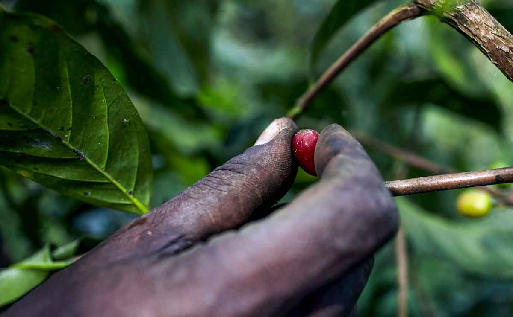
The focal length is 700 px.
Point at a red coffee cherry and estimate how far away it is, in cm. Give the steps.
Position in the image: (305, 149)
Edges: (304, 129), (308, 173)
Apparent size = √((308 − 304)² + (173 − 129)²) = 44 px
Real size ≈ 1.4 cm
Distance from the camera = focal length × real size ÷ apparent size = 700 × 1.4 ÷ 44 = 22.3 cm
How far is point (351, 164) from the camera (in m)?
0.19
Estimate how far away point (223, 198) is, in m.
0.21
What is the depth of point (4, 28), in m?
0.20
